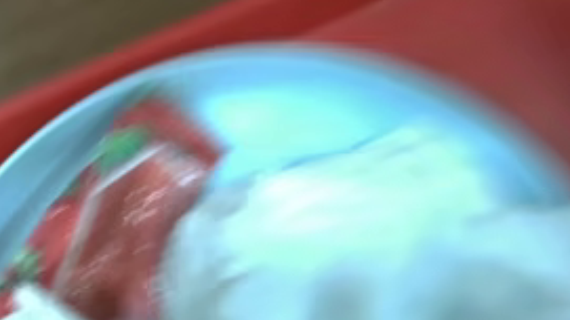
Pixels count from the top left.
Prompt: Estimate the distance from the camera to the pale blue plate at [7, 207]. [cm]
Response: around 16.6 cm

Prompt: Could you tell me how far apart point [5, 169] and the spot at [127, 213] really are in cm?
Response: around 3.1 cm

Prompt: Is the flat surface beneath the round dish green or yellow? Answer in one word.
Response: Red

Prompt: Tell me the distance from the viewpoint to the spot at [127, 213]. [cm]
Response: around 17.1 cm

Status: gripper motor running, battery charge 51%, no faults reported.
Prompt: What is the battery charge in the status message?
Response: The battery charge is 51%.

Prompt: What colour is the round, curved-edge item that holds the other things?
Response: It is light blue.

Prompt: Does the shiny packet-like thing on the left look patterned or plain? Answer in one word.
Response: Patterned

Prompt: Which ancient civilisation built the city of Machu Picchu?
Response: The Inca civilisation built Machu Picchu.

Prompt: I need to know if point [539, 62] is closer than 30 cm to the camera. (Y/N)
Response: Y

